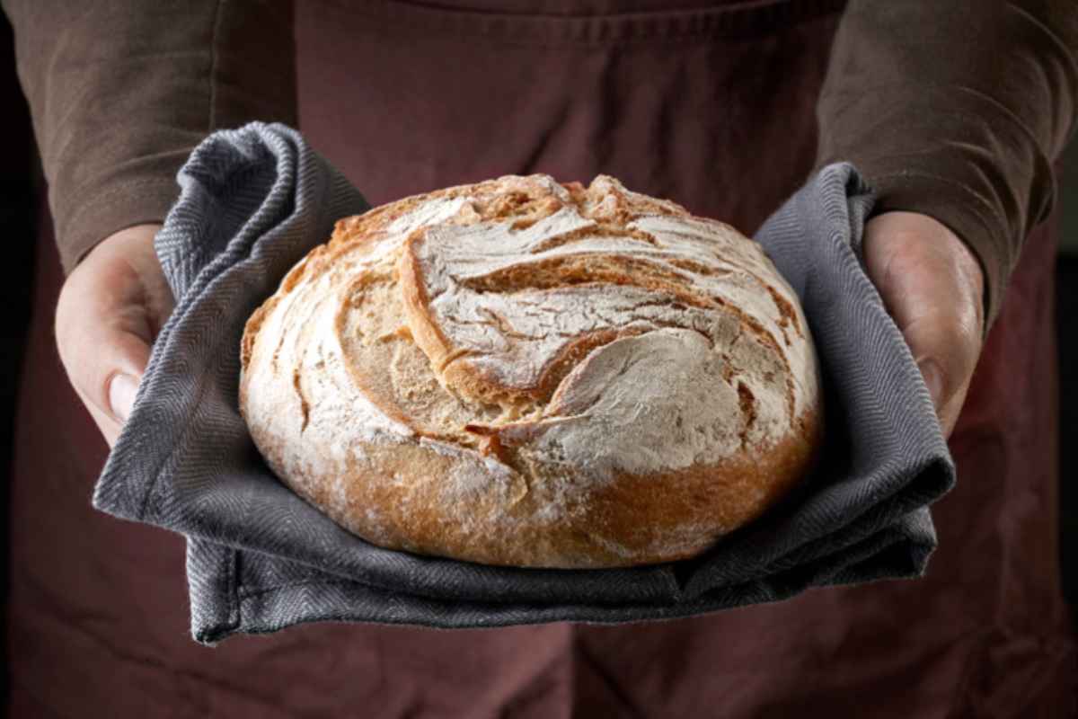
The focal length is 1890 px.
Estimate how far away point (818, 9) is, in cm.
110.3
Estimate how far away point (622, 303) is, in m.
0.798
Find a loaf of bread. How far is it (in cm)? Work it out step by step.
Pixel: (537, 377)
Opposite edges: (243, 368), (817, 386)
Span in the image = sqrt((817 - 243)^2 + (386 - 368)^2) = 574 px
Actual span: about 23.9 cm
Distance = focal length * actual span / span in the image = 1890 * 23.9 / 574 = 78.7 cm
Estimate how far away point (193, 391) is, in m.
0.817
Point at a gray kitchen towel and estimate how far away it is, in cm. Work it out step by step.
Pixel: (371, 582)
Opposite edges: (138, 407), (953, 466)
Span in the image = sqrt((953 - 138)^2 + (466 - 407)^2) = 817 px
Actual span: about 34.3 cm
Distance = focal length * actual span / span in the image = 1890 * 34.3 / 817 = 79.3 cm
